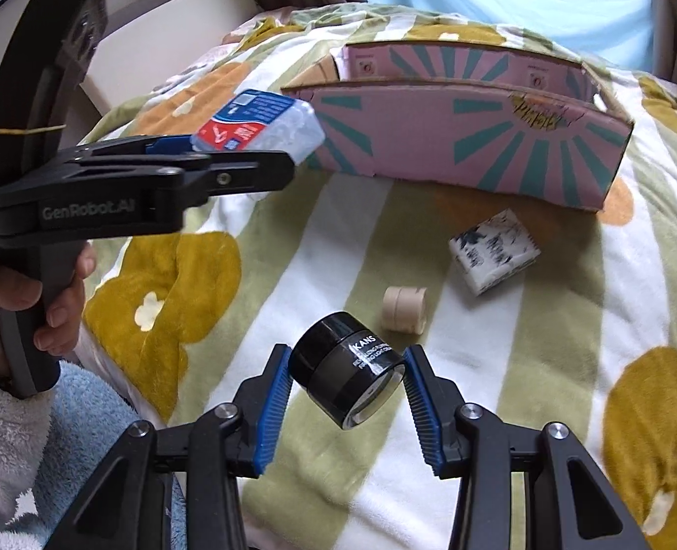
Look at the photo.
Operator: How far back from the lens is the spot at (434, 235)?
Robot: 24.7cm
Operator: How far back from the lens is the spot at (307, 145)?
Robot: 13.5cm
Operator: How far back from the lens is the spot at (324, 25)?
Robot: 58.9cm
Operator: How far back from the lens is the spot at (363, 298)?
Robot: 24.2cm
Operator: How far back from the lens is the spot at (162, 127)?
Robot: 43.5cm
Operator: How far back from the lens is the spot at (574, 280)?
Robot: 18.7cm
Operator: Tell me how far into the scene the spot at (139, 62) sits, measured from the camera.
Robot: 51.9cm
